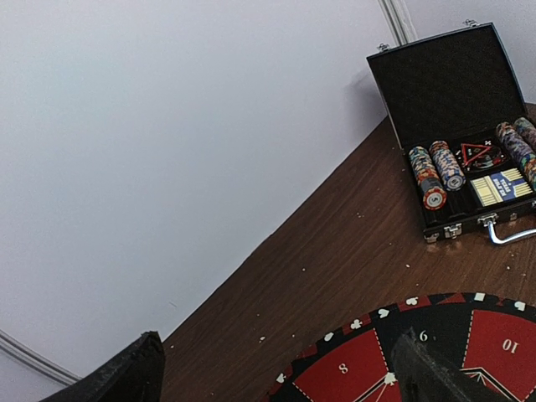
how far do I still have to push forward to be even with the case handle near (488, 221)
(Unit: centimetres) Number only.
22.7
If you want to line up with the case handle near (488, 221), is it a left or a right move?
right
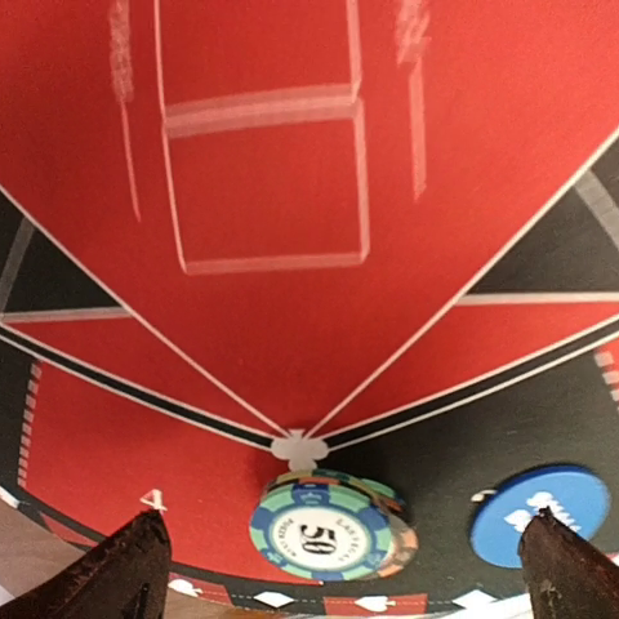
how far do I still have to push forward to be even with the chip near (324, 531)
(Unit: centimetres) Number only.
1.2
If you want to line up with the blue disc near (577, 497), is it a left or a right move?
right
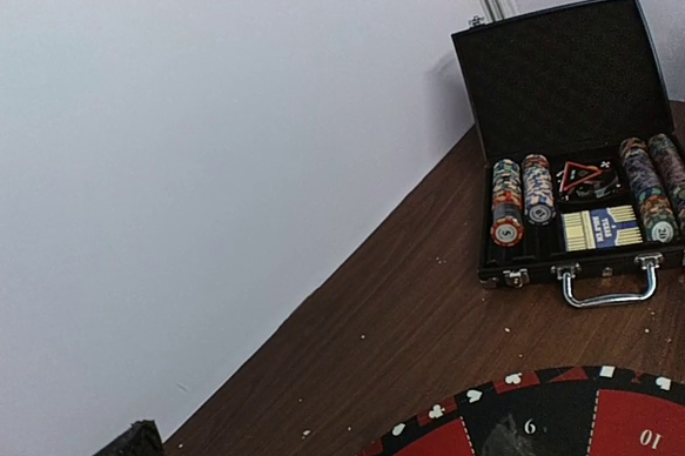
how far do I still have to push forward to be even with the case handle
(Unit: centimetres) Number only.
21.1
If you want to line up with the case handle, is it a left or a right move?
right
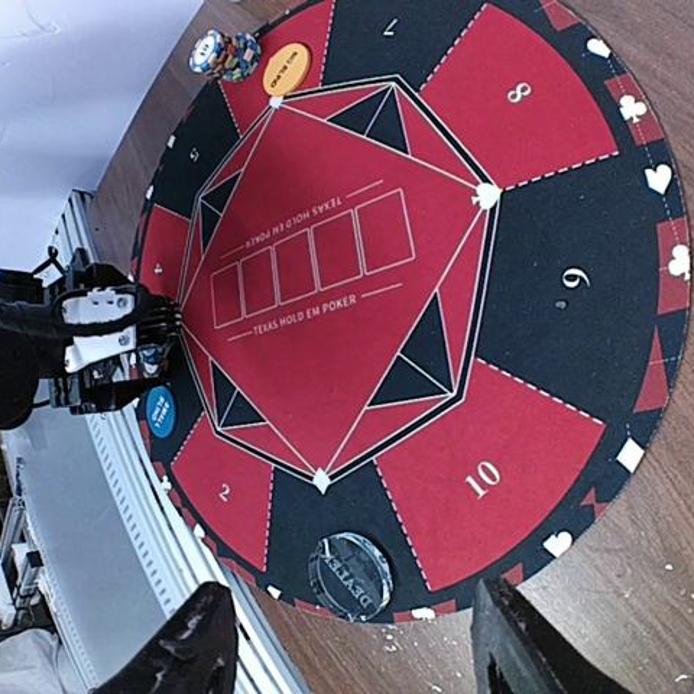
how far do I still have to push forward to be even with the yellow disc
(Unit: centimetres) Number only.
34.3
If you want to line up with the yellow disc, is it a left or a right move?
left
